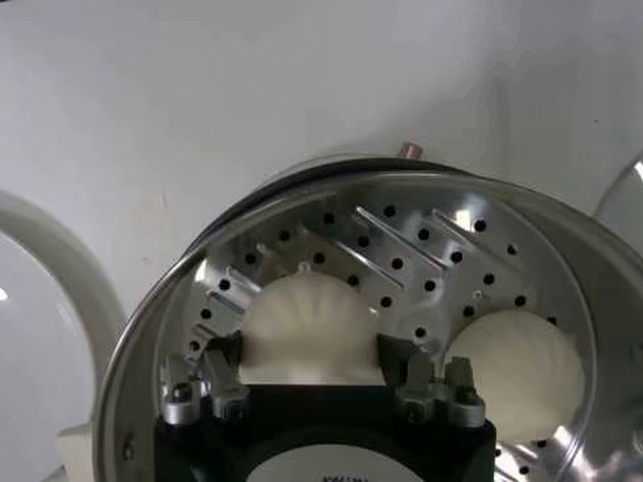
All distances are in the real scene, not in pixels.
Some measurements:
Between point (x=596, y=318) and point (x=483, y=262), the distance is 7.4cm.
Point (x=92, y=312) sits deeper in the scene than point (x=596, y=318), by 14.4cm.
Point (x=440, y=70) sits 37.6cm from the camera.
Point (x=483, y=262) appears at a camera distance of 26.2cm.
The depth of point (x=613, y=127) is 39.5cm.
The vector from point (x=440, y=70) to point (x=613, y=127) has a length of 16.3cm.
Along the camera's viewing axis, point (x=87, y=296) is 40.4cm out.
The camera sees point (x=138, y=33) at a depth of 35.3cm.
